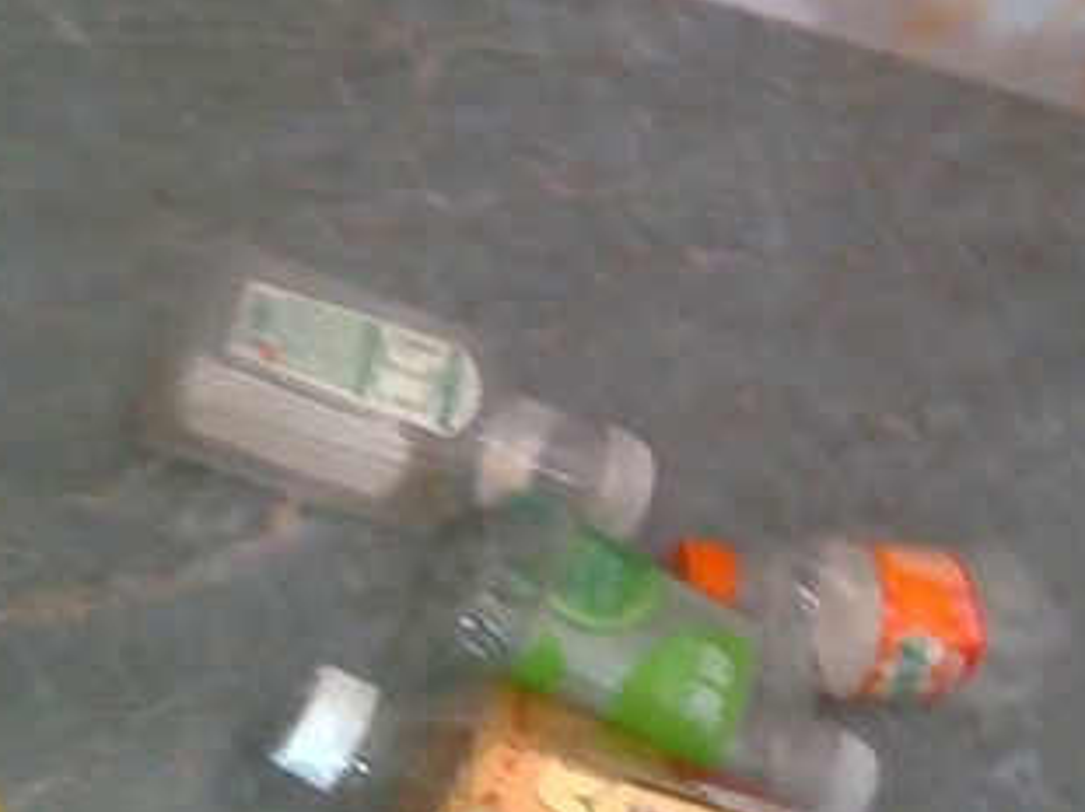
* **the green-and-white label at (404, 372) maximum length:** 7.7 centimeters
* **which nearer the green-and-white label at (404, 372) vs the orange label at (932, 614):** the green-and-white label
